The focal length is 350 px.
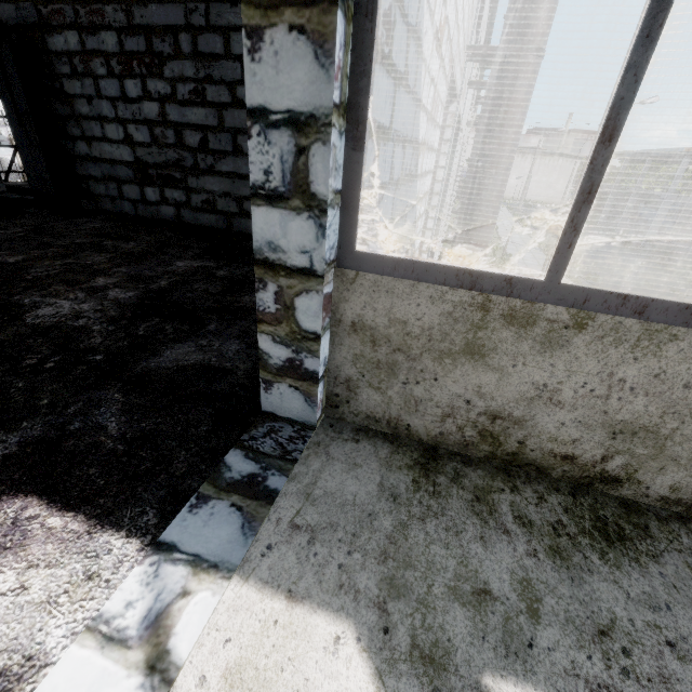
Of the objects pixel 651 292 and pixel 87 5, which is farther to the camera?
pixel 651 292

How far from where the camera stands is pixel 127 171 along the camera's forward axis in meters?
5.11

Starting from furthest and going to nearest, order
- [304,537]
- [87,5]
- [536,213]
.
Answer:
1. [536,213]
2. [87,5]
3. [304,537]

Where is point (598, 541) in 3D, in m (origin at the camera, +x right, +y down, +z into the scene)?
(0.96, 0.74, 1.32)

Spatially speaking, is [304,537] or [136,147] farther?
[136,147]

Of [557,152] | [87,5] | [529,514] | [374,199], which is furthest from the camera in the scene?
[557,152]

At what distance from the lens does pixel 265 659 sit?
938mm

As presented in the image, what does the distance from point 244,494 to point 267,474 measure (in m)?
0.12

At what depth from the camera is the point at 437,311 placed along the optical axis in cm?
138

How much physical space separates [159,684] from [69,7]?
680cm

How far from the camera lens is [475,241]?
718 cm

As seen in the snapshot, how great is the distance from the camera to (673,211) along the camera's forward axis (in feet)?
113

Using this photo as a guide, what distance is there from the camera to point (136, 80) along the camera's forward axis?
446 cm

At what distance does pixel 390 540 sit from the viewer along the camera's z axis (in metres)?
1.25

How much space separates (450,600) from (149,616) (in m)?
0.90

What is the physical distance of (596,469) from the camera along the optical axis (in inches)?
58.4

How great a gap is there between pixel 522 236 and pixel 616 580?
124 feet

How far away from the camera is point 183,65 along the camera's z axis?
4219 mm

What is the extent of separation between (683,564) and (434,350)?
3.86 ft

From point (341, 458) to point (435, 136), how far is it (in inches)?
163

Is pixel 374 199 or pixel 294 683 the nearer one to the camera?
pixel 294 683

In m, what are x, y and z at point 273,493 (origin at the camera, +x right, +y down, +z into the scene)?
(-0.29, 0.58, 1.37)

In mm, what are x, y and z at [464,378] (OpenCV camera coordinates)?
(504, 140, 1474)
